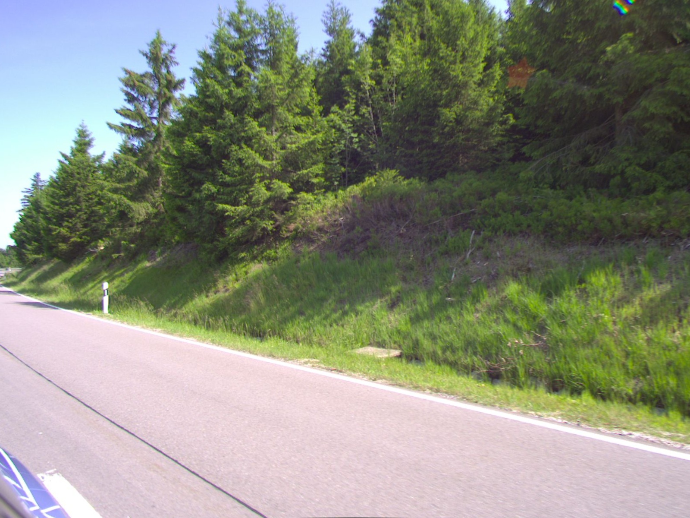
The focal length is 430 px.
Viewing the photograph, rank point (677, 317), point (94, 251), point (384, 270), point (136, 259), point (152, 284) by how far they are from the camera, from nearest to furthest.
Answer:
point (677, 317) → point (384, 270) → point (152, 284) → point (136, 259) → point (94, 251)

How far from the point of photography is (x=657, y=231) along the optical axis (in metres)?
7.49

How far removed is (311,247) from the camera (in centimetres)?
1347

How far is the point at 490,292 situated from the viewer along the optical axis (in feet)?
27.5

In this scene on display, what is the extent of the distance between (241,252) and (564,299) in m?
11.2

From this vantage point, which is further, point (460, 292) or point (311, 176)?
point (311, 176)

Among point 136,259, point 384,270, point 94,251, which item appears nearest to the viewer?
point 384,270

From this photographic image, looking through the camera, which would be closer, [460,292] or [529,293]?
[529,293]

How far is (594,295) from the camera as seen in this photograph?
7.04 metres

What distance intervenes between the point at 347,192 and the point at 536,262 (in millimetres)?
8029

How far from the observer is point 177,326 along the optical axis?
39.1 feet

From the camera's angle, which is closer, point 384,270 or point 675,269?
point 675,269

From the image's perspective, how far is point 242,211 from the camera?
15071mm

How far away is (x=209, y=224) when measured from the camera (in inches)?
627

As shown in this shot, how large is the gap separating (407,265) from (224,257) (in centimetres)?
871

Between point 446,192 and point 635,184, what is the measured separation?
444 cm

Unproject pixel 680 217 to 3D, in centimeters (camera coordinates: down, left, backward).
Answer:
(-70, -583, -732)

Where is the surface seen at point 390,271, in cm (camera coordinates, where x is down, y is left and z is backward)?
(29, -111, -1046)

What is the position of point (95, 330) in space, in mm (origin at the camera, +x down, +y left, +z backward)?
(1724, 6209, -10905)

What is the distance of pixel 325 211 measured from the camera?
14.4 meters

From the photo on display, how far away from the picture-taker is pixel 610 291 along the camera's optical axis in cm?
692

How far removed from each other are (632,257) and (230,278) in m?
11.4

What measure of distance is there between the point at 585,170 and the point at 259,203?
10.1 metres
